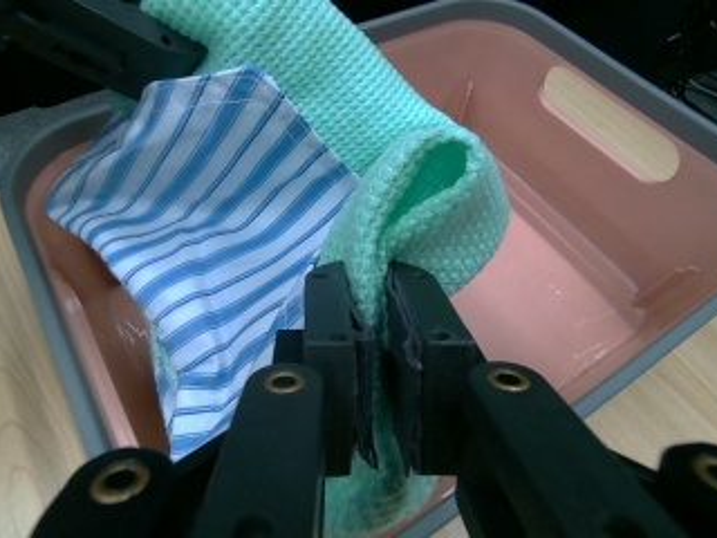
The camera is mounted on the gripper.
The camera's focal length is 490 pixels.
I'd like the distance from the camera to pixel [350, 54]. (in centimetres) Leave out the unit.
11.6

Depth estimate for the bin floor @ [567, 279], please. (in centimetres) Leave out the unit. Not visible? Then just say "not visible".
27.3

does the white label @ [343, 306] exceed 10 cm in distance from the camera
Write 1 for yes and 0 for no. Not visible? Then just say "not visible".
not visible

